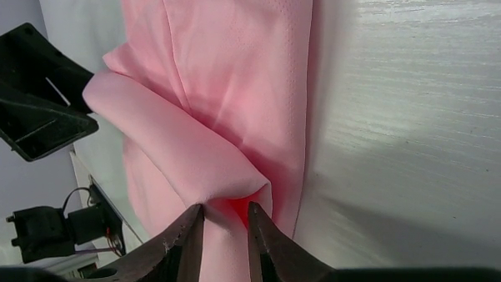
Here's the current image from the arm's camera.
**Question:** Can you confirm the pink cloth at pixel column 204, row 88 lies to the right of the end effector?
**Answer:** Nope.

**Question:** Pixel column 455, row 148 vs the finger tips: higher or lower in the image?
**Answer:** In the image, pixel column 455, row 148 appears higher than the finger tips.

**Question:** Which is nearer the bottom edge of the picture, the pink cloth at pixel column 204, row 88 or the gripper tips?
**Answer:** The gripper tips are nearer the bottom of the picture than the pink cloth at pixel column 204, row 88.

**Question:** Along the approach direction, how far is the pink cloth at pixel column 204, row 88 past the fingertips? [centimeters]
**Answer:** Estimated 8.1 cm.

